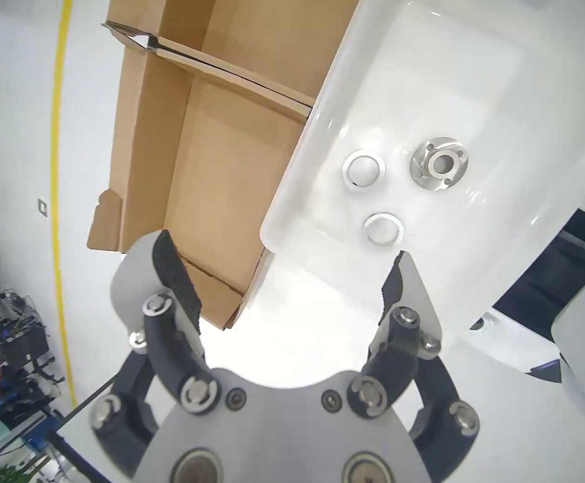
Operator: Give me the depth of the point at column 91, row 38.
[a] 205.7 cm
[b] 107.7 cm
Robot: b
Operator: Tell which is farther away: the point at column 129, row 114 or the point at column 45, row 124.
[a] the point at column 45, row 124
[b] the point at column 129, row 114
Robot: a
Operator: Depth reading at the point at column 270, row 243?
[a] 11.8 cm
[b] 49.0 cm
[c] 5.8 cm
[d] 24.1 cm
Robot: d
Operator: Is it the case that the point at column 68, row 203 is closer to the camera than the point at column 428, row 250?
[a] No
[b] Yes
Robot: a
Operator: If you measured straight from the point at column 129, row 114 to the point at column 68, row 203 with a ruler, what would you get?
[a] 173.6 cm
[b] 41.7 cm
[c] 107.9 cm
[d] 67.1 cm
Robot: a
